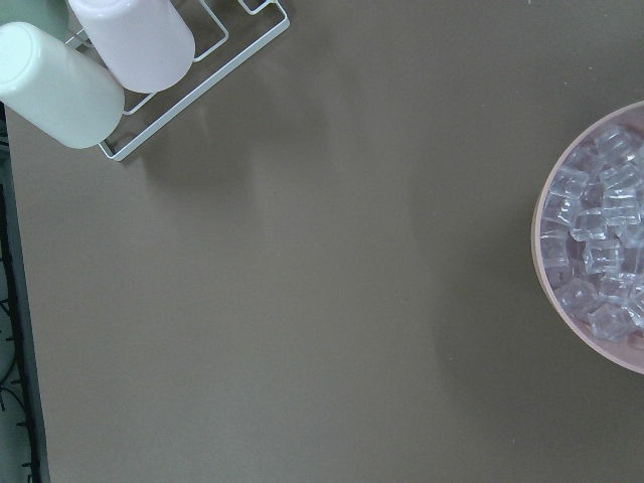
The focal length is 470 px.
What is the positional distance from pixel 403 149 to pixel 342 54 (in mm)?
110

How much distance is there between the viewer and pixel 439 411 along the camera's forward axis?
43.5 cm

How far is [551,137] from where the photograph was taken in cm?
42.7

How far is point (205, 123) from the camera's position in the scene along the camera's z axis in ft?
1.555

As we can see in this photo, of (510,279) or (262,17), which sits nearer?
(510,279)

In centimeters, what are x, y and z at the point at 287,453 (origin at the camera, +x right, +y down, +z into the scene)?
(-3.4, 20.3, 45.4)

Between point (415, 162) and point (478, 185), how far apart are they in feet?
0.204

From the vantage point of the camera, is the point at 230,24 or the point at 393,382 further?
the point at 230,24

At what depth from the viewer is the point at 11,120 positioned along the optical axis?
504 millimetres

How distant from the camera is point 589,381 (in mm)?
418

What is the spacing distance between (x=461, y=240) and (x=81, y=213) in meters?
0.387

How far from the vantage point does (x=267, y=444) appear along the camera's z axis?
45.7 centimetres

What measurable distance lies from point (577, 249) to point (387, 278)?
6.33 inches

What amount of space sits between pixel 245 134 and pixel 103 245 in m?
0.188

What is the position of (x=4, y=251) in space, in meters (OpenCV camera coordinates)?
(-0.871, 0.019, 1.277)

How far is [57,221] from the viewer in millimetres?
494

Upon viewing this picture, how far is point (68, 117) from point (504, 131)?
0.371 metres

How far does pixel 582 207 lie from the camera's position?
359 millimetres

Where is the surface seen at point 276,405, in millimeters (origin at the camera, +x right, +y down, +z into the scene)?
(-45, 157, 457)

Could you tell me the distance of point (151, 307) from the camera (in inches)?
18.79
